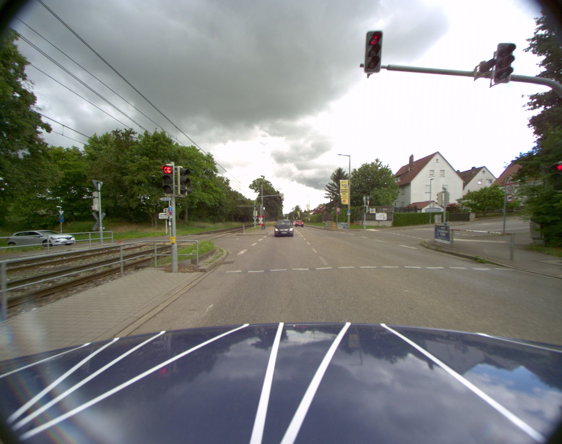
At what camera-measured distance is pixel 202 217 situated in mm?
45766

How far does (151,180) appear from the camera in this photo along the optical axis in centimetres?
2605

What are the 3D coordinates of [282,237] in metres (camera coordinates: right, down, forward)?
(0.04, 1.25, 18.70)

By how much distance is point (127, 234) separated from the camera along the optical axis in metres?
25.0

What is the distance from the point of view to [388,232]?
20692 mm

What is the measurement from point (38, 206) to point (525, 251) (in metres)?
44.1

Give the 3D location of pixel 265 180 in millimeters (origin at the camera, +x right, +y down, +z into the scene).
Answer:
(-4695, -12510, 56351)

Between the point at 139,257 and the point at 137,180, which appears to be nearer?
the point at 139,257

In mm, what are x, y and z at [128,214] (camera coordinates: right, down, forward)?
(-22131, -1418, 28383)

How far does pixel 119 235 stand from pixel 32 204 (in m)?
12.0

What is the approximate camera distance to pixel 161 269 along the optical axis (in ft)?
21.6

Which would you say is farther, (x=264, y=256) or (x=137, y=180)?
(x=137, y=180)

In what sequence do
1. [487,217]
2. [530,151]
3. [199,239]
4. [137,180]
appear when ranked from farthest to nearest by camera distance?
[487,217], [137,180], [199,239], [530,151]

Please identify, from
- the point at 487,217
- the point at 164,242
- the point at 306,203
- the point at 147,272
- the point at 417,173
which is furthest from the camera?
the point at 306,203

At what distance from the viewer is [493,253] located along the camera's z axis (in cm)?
849

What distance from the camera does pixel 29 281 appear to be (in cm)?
597

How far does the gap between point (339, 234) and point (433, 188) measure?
92.2 ft

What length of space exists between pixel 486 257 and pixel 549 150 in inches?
181

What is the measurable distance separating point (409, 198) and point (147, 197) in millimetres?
44302

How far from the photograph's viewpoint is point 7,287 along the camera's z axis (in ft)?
17.8

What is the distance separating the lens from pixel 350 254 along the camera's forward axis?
909 centimetres

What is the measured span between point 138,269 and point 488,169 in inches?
3117

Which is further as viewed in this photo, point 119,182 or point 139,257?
point 119,182
